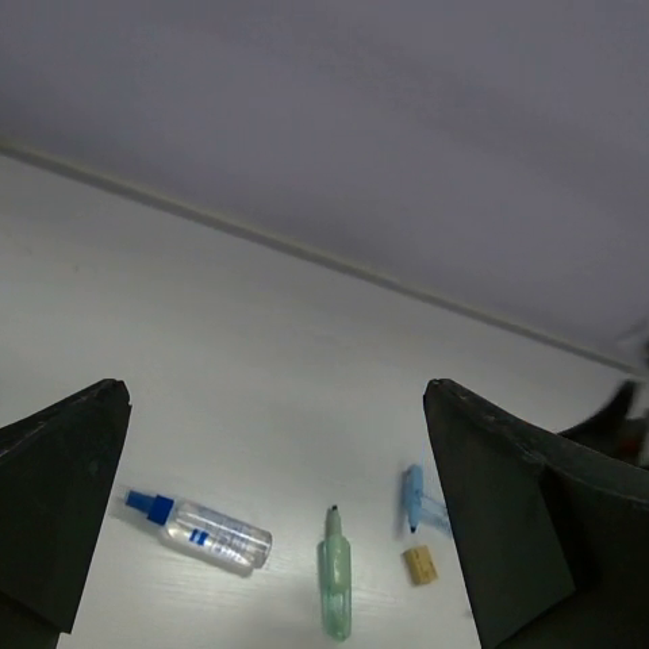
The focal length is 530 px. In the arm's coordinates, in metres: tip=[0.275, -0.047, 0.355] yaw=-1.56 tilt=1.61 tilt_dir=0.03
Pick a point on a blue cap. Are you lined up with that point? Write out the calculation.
Blue cap: at (154, 506)
Going straight down, the gripper lands at: (109, 639)
Offset right in the picture ≈ 0.012 m
Offset up in the picture ≈ 0.094 m
Picture right, in the arm's axes = (cos(yaw), sin(yaw)) = (cos(-1.56), sin(-1.56)) = (0.011, -1.000)
Picture up, in the arm's axes = (-sin(yaw), cos(yaw)) = (1.000, 0.011)
Move = offset right × picture right + offset up × picture up = 0.012 × (0.011, -1.000) + 0.094 × (1.000, 0.011) = (0.094, -0.011) m
Target = tip + move = (0.275, -0.047) + (0.094, -0.011) = (0.369, -0.058) m
Distance to move = √(0.094² + (-0.011)²) = 0.095 m
Lined up (within 0.02 m)? 0.095 ≥ 0.02, so no
